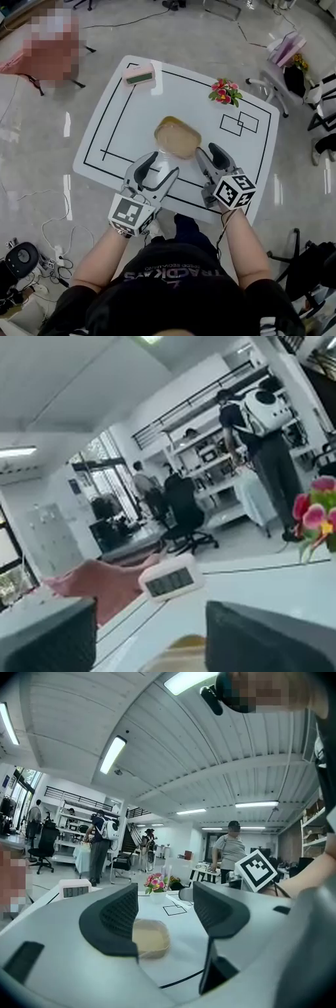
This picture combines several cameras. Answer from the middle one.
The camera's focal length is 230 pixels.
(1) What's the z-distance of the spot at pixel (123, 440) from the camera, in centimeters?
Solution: 417.5
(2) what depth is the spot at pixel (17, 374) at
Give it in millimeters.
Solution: 1869
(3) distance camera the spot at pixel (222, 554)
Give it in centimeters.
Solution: 240.1
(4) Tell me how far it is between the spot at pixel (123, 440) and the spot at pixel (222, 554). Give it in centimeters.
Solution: 288.4
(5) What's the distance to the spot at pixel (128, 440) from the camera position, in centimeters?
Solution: 420.0
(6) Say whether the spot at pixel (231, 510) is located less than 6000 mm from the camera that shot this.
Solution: Yes.
